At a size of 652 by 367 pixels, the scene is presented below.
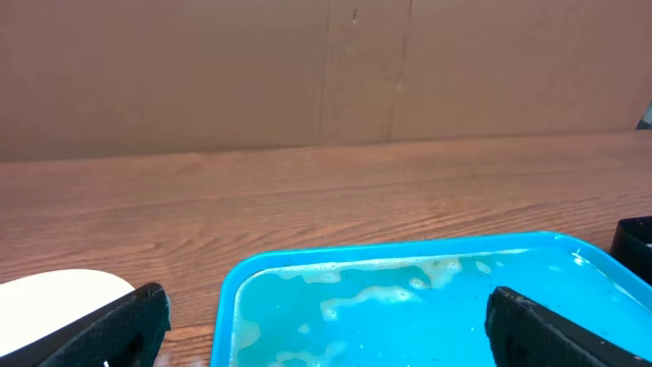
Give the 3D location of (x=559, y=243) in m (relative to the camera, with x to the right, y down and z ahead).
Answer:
(0.274, 0.069, 0.386)

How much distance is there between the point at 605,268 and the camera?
35.5 centimetres

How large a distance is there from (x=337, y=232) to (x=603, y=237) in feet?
1.121

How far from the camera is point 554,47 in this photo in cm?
64.6

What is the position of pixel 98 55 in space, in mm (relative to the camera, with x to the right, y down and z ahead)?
(-339, -191, 484)

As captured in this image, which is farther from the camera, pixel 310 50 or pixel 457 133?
pixel 457 133

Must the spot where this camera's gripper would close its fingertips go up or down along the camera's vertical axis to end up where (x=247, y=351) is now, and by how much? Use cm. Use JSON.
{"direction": "down", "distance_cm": 9.9}

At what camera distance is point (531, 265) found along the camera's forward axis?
362 mm

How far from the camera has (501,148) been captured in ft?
2.190

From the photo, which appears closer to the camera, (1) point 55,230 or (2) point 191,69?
(1) point 55,230

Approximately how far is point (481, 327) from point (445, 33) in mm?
496

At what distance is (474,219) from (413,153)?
0.705 feet

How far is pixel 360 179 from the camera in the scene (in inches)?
20.70

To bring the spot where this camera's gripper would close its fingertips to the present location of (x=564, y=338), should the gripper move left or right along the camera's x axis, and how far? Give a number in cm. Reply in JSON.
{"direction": "right", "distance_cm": 4.9}

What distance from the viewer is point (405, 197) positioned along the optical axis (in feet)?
1.599

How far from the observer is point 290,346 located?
0.880 ft

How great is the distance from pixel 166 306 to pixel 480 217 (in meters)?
0.433

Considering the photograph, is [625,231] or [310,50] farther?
[310,50]

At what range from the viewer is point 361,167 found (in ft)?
1.857

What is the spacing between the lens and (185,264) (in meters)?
0.347

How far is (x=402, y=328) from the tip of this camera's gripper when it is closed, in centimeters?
22.3

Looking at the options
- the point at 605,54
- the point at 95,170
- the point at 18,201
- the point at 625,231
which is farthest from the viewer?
the point at 605,54

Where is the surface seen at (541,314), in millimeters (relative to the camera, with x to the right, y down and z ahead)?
(49, 30, 75)

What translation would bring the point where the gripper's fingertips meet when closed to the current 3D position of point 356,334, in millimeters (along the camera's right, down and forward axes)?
(25, 94, 185)

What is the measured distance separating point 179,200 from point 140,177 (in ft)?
0.333

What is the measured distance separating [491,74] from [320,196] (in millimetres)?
438

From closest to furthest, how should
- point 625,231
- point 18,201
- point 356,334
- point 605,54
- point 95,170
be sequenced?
point 356,334, point 625,231, point 18,201, point 95,170, point 605,54
